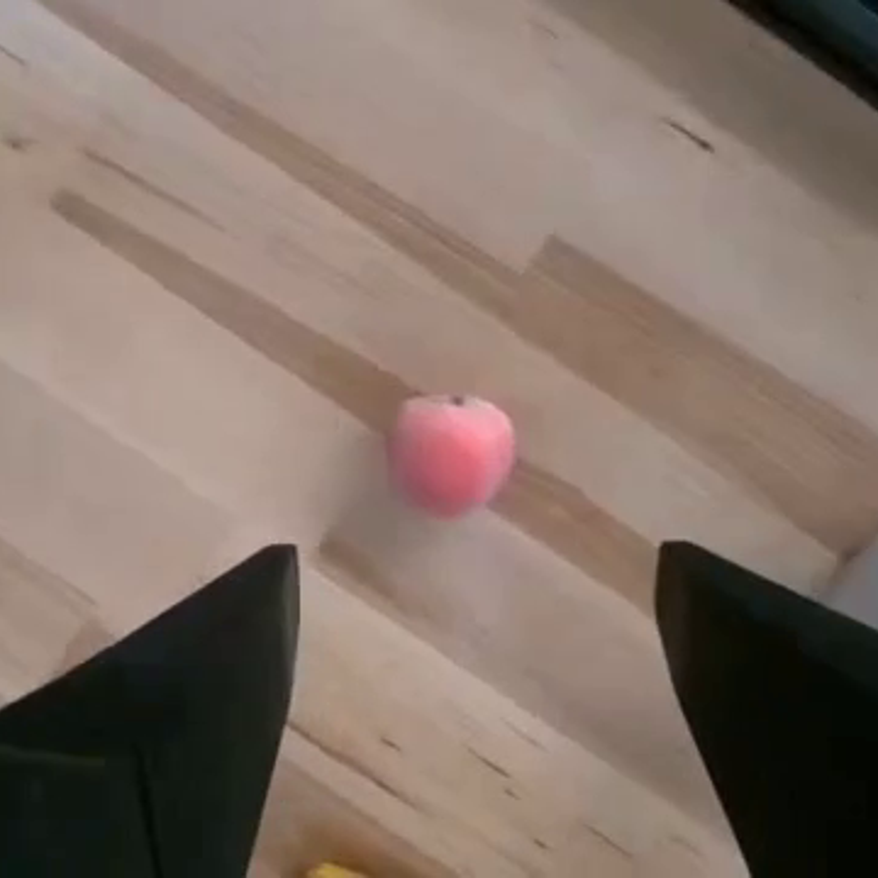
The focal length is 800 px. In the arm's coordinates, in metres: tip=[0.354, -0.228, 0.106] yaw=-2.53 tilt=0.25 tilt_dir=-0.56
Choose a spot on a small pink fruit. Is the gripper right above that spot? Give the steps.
Small pink fruit: pixel (449, 457)
Where the gripper would land: (489, 467)
Offset right in the picture ≈ -0.010 m
Offset up in the picture ≈ 0.002 m
Picture right, in the arm's axes = (cos(yaw), sin(yaw)) = (cos(-2.53), sin(-2.53)) = (-0.819, -0.574)
Picture up, in the arm's axes = (-sin(yaw), cos(yaw)) = (0.574, -0.819)
Move = offset right × picture right + offset up × picture up = -0.010 × (-0.819, -0.574) + 0.002 × (0.574, -0.819) = (0.009, 0.004) m
New position = tip + move = (0.354, -0.228) + (0.009, 0.004) = (0.363, -0.224) m
Distance to move = √(0.009² + 0.004²) = 0.010 m
Lined up (within 0.02 m)? 0.010 < 0.02, so yes
